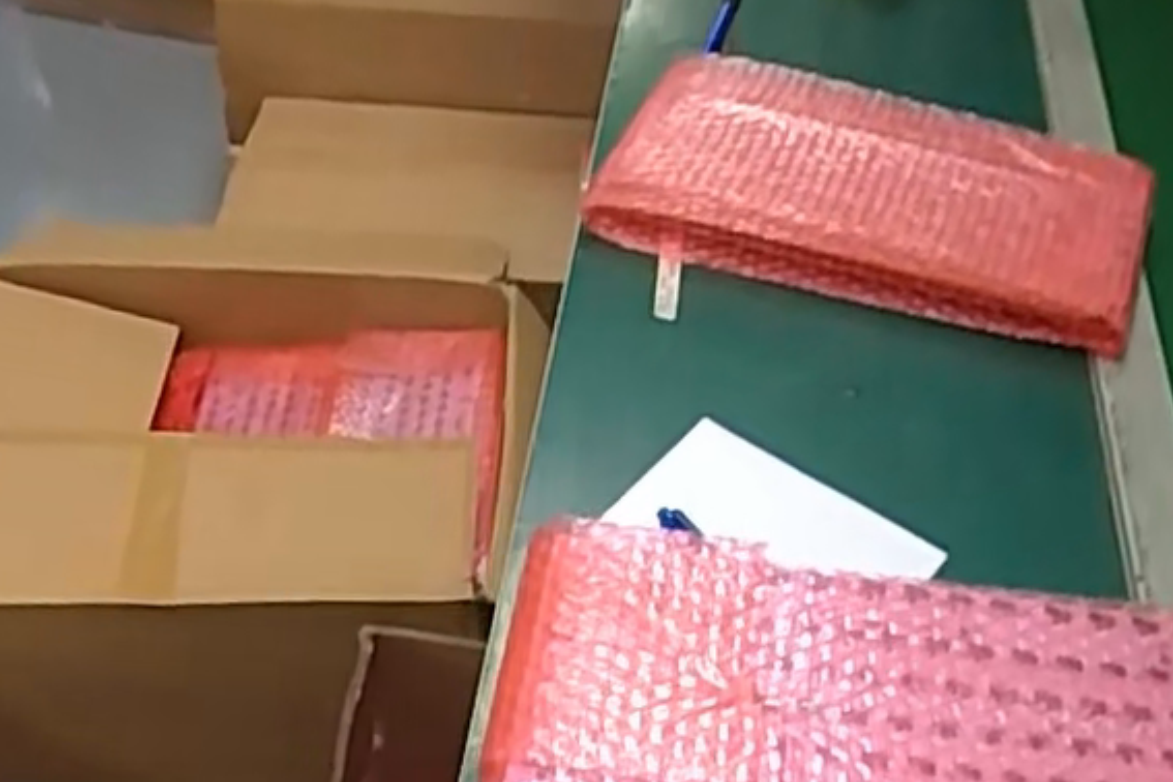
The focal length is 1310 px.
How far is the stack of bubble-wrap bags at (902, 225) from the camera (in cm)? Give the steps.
Endpoints: (620, 140), (1143, 259)
True span ~ 32.8 cm
Span in the image = sqrt((1143 - 620)**2 + (259 - 140)**2) = 536 px
Depth = focal length * true span / span in the image = 1310 * 32.8 / 536 = 80.2 cm
